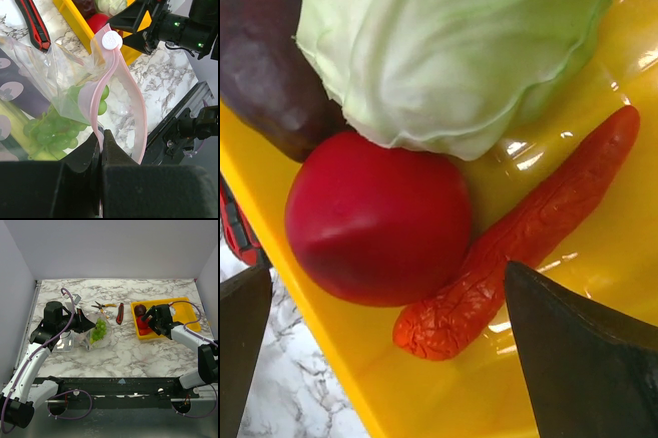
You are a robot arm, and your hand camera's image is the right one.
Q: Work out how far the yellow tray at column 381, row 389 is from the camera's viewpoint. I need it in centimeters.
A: 18.4 centimeters
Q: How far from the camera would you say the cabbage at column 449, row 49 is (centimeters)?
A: 9.9 centimeters
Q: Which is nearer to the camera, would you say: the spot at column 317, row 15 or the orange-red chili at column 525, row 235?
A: the spot at column 317, row 15
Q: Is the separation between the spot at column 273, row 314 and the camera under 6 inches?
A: no
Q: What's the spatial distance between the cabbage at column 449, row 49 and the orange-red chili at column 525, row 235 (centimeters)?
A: 8.4 centimeters
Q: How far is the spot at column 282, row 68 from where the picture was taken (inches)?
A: 6.0 inches
